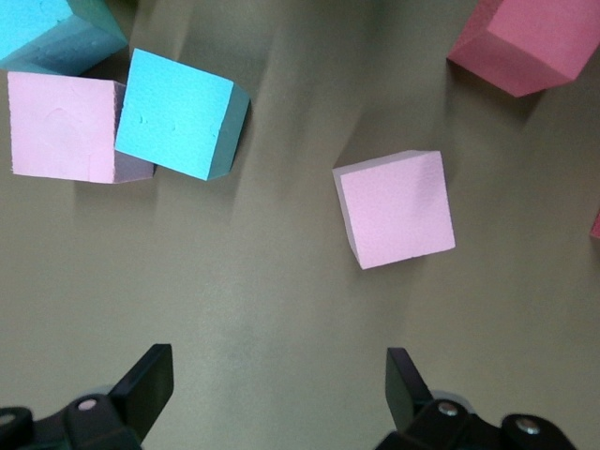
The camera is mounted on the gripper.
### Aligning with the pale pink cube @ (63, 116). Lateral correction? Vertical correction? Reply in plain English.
The end effector points straight at the pale pink cube @ (63, 116) after shifting 13.2 centimetres to the left and 12.4 centimetres up.

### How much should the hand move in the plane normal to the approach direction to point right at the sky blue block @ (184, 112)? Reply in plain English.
The alignment correction needed for the sky blue block @ (184, 112) in gripper coordinates is 5.9 centimetres to the left and 12.5 centimetres up.

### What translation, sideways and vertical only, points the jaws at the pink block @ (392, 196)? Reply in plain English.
For the TCP to aim directly at the pink block @ (392, 196), the required in-plane correction is 6.3 centimetres to the right and 7.7 centimetres up.

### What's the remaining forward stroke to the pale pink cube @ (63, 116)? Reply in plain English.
The pale pink cube @ (63, 116) lies ahead of the gripper tips, along the gripper axis, by 6.0 centimetres.

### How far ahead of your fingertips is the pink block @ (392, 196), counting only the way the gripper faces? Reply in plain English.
The forward offset of the pink block @ (392, 196) from the gripper's fingertips along the gripper's pointing direction is 5.7 centimetres.

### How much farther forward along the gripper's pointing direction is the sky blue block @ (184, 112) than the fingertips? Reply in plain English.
Along the gripper's pointing direction, the sky blue block @ (184, 112) lies ahead of the fingertips by 5.7 centimetres.

